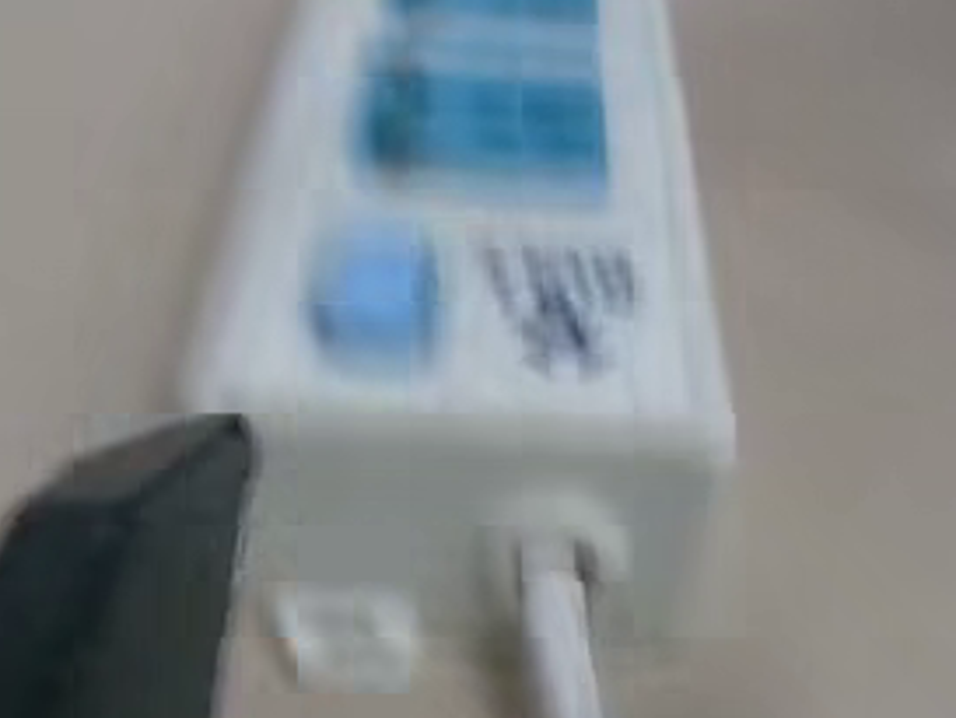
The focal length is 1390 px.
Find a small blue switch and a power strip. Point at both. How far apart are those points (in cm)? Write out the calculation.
Small blue switch: at (376, 267), depth ≈ 15.5 cm
Power strip: at (463, 341), depth ≈ 15.1 cm
Gap across the image ≈ 1.3 cm
Depth gap = 15.5 - 15.1 = 0.4 cm
Total distance = sqrt(gap across the image^2 + depth gap^2) = sqrt(1.3^2 + 0.4^2) = 1.4 cm
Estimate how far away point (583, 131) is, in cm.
18.6
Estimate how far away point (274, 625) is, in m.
0.160
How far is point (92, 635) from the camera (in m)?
0.070
